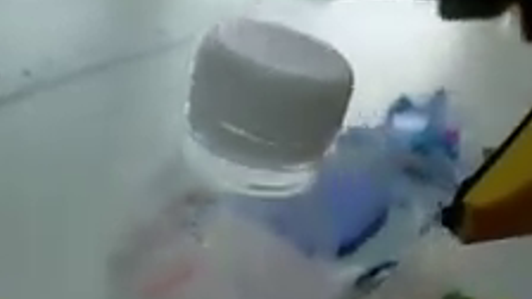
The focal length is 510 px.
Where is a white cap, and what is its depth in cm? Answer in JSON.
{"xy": [267, 100], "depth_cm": 9.1}
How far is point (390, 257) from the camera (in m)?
0.309
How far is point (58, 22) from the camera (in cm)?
56.9
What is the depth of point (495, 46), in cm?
103.5
